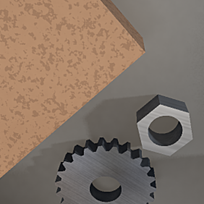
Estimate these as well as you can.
1. Does the camera see the gear at pixel (110, 165) from a shorter distance than point (102, 24)? Return JSON.
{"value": false}
2. Is the nut at pixel (171, 137) less than 3 inches from the camera? Return JSON.
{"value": false}
3. distance the gear at pixel (110, 165) and the nut at pixel (171, 137)
Answer in inches. Return JSON.
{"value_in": 1.1}
4. Estimate the camera's range to point (174, 127). Answer in inches. Return JSON.
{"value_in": 5.1}
5. At what distance from the camera does point (28, 45) appear? Answer in inches. Return JSON.
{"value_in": 3.8}
